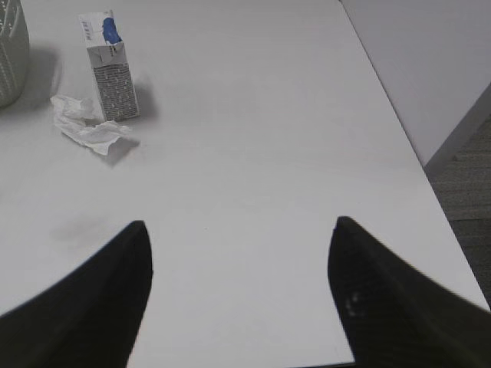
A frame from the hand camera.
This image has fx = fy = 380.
You point straight at the basket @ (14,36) after moving 24.6 centimeters left and 3.5 centimeters up.
The basket lies ahead of the gripper tips, along the gripper axis, by 34.9 centimeters.
